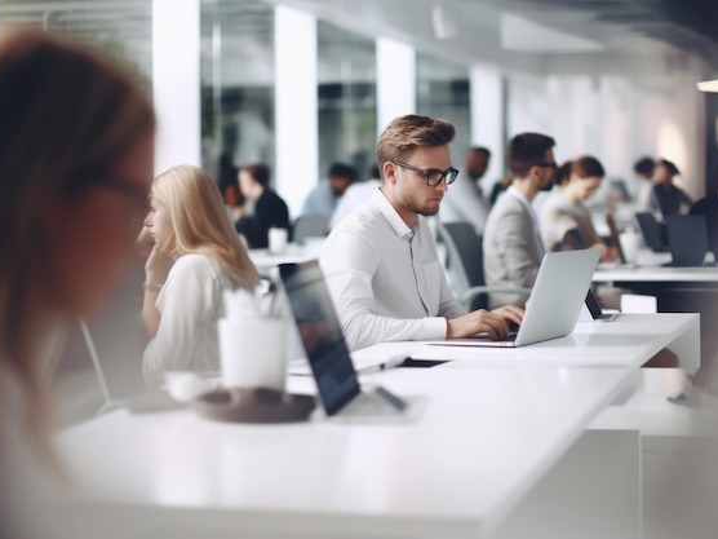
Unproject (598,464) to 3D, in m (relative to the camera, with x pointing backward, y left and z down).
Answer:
(-2.79, -0.57, 0.46)

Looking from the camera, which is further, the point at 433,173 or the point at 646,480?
the point at 433,173

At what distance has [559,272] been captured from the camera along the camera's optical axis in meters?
2.89

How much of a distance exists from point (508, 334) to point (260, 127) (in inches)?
370

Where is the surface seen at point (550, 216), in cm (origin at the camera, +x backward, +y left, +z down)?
(-689, -112, -31)

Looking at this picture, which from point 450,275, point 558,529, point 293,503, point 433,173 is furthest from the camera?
point 450,275

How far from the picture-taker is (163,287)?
10.9ft

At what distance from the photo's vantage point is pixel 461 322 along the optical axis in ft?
10.6

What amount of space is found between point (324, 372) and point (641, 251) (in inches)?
253

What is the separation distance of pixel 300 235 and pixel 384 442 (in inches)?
285

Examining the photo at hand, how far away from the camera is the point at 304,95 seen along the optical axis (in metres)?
12.7

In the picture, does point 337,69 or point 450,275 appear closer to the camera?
point 450,275

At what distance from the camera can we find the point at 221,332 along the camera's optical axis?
6.33 ft

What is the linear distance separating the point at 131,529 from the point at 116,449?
0.31m

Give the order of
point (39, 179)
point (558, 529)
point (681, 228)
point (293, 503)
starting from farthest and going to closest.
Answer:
point (681, 228), point (558, 529), point (293, 503), point (39, 179)

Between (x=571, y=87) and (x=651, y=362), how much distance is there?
1088cm

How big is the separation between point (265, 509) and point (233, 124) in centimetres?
1087

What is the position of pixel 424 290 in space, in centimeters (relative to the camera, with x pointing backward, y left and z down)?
(-379, -21, 7)

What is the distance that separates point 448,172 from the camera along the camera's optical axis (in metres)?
3.73

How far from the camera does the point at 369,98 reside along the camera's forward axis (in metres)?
14.6

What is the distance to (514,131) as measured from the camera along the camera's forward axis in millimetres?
15305

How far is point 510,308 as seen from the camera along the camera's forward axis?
3224mm

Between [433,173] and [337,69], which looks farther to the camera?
[337,69]
